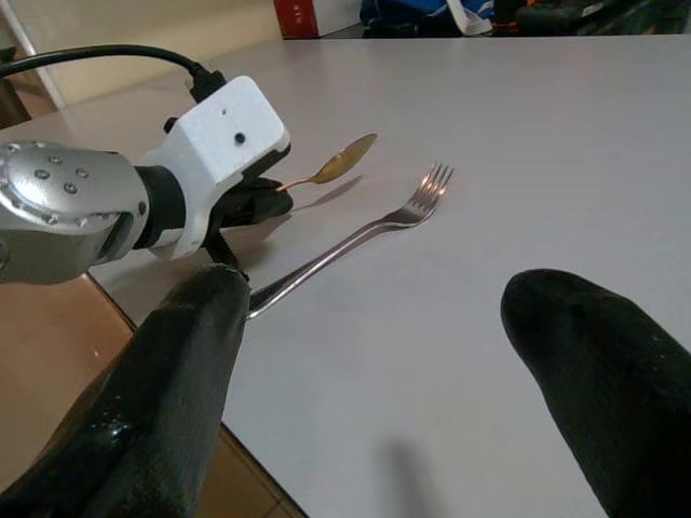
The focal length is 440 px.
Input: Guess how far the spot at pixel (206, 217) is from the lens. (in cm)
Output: It's 23.2 centimetres away.
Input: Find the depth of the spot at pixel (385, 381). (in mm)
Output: 203 millimetres, roughly.
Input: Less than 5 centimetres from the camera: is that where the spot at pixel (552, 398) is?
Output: No
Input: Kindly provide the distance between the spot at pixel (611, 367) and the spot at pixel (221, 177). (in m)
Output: The distance is about 0.185 metres.
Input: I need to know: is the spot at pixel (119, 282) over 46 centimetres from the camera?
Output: No
